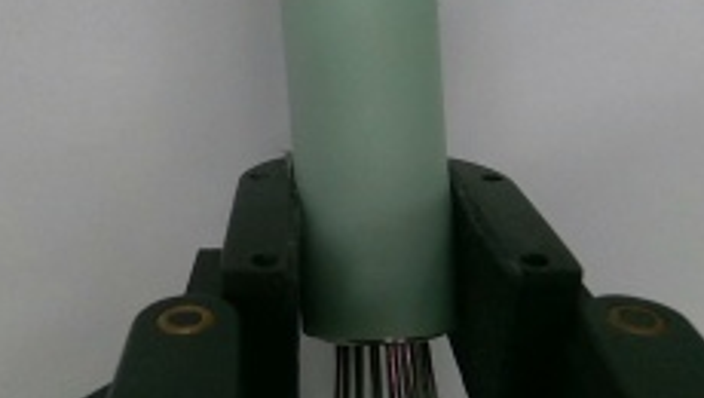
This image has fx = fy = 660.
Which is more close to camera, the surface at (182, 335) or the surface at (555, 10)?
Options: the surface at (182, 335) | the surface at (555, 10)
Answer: the surface at (182, 335)
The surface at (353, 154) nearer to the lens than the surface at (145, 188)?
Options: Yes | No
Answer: Yes
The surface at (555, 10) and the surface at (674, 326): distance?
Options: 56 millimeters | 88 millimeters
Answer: 88 millimeters
